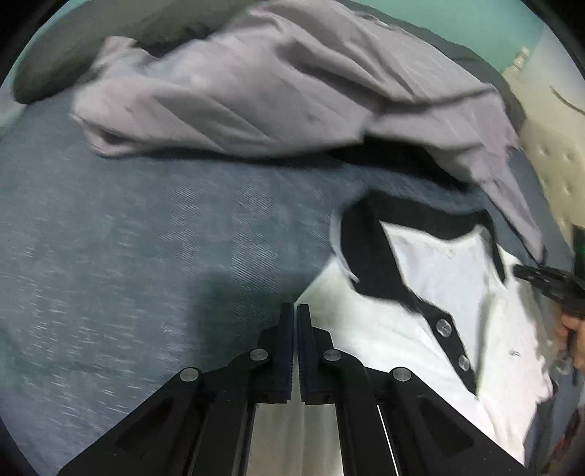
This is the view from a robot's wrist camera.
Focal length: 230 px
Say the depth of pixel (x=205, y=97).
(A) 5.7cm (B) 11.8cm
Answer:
(B) 11.8cm
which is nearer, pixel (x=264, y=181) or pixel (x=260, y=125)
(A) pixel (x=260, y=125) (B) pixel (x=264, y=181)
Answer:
(A) pixel (x=260, y=125)
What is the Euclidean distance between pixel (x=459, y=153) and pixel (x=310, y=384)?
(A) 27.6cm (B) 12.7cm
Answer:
(A) 27.6cm
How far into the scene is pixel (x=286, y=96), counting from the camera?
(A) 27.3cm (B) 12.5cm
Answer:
(B) 12.5cm
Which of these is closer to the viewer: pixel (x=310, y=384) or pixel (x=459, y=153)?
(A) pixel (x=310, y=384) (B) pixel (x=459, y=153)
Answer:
(A) pixel (x=310, y=384)
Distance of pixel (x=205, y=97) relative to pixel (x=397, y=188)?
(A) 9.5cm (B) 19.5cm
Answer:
(B) 19.5cm
